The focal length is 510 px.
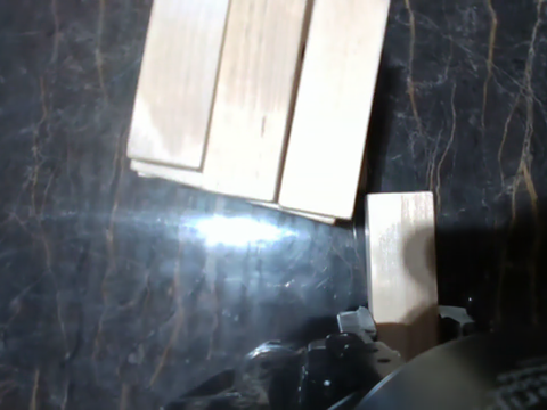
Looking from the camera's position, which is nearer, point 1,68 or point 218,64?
point 218,64

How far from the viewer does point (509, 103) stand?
0.232 m

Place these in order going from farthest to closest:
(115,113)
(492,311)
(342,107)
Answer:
1. (115,113)
2. (492,311)
3. (342,107)

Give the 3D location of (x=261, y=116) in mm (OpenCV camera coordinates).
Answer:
(-4, -29, 172)

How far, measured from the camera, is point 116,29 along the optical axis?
0.827ft

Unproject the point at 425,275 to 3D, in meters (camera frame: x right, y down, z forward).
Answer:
(0.064, 0.030, 0.214)

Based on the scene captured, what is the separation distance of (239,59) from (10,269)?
0.155 m

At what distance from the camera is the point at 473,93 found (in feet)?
0.769

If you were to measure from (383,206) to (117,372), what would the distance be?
0.466 ft

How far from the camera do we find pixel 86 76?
25.2 centimetres

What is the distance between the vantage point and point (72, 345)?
0.802 ft

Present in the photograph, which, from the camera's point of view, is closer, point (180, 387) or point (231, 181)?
point (231, 181)

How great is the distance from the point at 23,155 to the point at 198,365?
12.7 cm

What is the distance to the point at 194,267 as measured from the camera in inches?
9.52

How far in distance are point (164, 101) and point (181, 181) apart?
28 mm

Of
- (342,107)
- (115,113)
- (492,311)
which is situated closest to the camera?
(342,107)

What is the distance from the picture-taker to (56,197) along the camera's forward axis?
250 millimetres

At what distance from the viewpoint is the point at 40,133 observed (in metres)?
0.252

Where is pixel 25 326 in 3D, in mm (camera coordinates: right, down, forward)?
(-113, 56, 247)

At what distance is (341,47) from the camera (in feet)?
0.561

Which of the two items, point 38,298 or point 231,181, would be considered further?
point 38,298

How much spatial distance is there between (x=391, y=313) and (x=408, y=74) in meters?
0.110

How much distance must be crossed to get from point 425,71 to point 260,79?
0.331 feet
